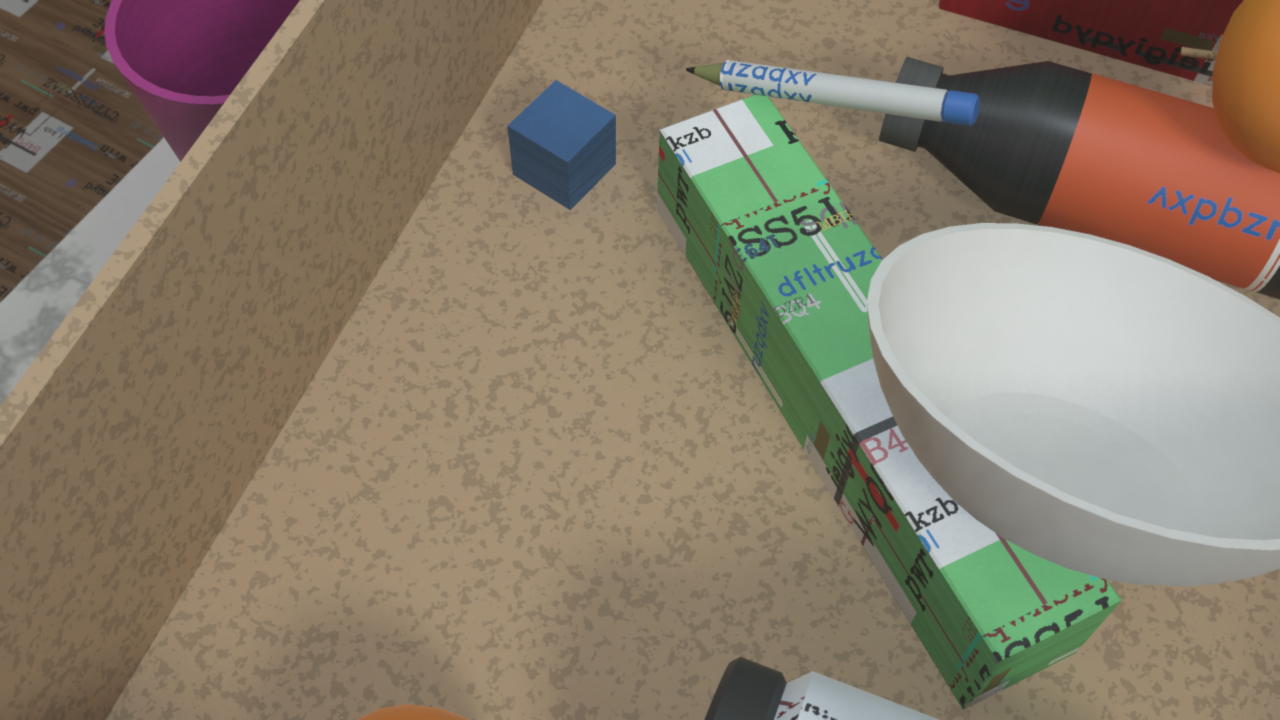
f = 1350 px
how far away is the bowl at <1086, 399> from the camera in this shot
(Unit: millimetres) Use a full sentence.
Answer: The scene depth at the bowl at <1086, 399> is 389 millimeters.
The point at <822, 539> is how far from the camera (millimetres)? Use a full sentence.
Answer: From where the picture was taken, the point at <822, 539> is about 410 millimeters away.
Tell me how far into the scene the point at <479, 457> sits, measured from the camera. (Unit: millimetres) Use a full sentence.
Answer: From where the picture was taken, the point at <479, 457> is about 423 millimeters away.
